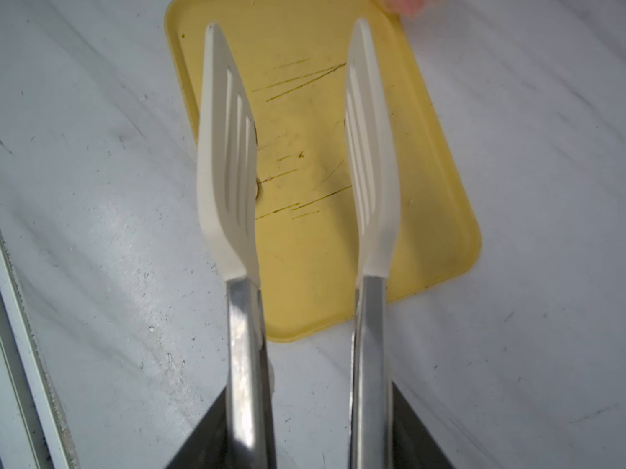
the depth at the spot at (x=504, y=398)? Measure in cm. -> roughly 25.3 centimetres
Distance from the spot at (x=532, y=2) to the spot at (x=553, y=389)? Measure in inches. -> roughly 15.4 inches
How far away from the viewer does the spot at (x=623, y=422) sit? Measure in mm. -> roughly 266 millimetres
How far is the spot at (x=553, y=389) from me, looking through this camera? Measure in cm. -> roughly 26.1 centimetres
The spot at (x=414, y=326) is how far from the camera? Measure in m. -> roughly 0.252 metres
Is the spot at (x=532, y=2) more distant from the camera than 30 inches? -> no
